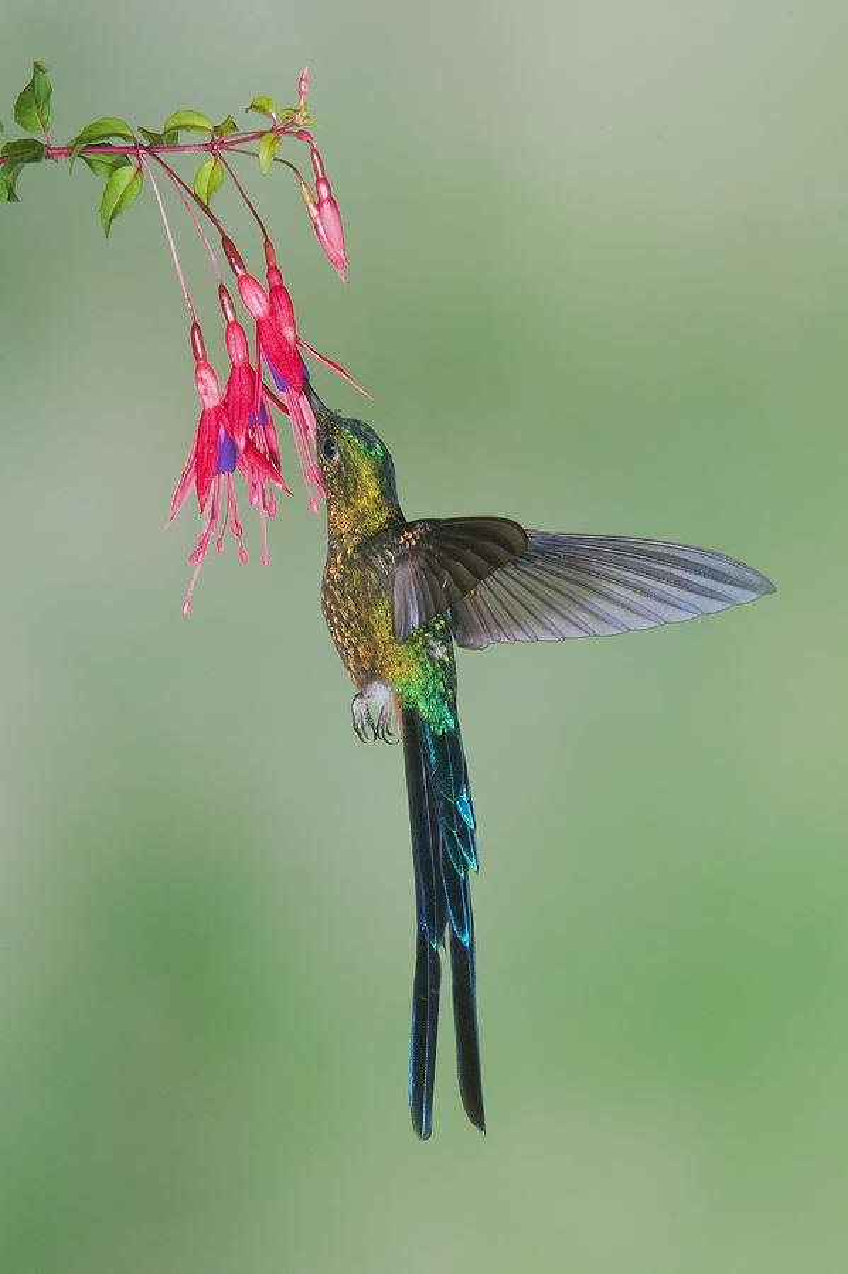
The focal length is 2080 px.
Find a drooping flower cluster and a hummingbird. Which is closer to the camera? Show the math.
Drooping flower cluster: at (249, 389), depth: about 46.1 cm
Hummingbird: at (418, 671), depth: about 52.6 cm
Depths: 46.1 < 52.6
Closer to the camera: drooping flower cluster
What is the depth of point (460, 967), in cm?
49.3
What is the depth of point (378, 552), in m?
0.497
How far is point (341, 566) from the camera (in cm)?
50.9
